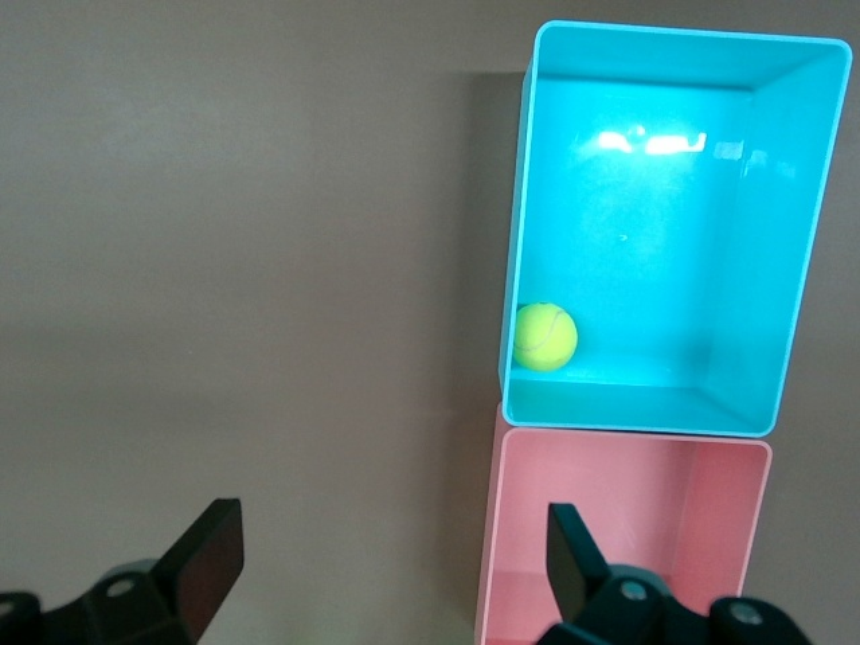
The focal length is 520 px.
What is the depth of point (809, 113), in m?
0.417
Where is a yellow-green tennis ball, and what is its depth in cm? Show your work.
Pixel: (544, 335)
Opposite edges: (545, 303), (545, 371)
Span in the image = 371 - 303 = 68 px
Actual span: about 6.4 cm
Depth = focal length * actual span / span in the image = 520 * 6.4 / 68 = 48.9 cm
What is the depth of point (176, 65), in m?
0.474
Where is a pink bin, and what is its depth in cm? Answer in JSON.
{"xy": [667, 503], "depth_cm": 57.5}
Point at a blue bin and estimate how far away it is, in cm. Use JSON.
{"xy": [673, 157], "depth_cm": 49.8}
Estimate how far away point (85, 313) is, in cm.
52.1
